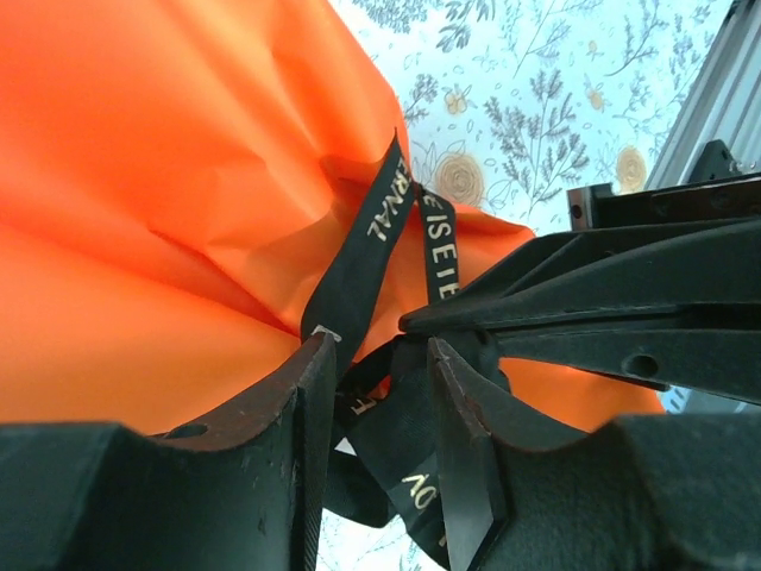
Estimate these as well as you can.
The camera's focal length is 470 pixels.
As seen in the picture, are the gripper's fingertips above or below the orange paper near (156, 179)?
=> below
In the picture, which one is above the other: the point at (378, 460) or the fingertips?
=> the fingertips
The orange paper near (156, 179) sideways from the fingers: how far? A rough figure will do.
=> left: 8 cm
